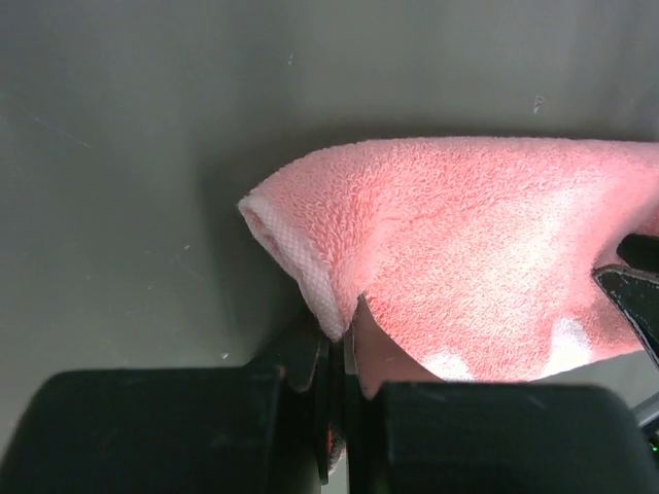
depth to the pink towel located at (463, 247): 0.16 meters.
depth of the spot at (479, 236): 0.16 meters.
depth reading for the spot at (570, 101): 0.16 meters.
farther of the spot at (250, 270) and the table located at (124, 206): The spot at (250, 270).
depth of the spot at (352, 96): 0.12 meters.
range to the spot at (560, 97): 0.16 meters.
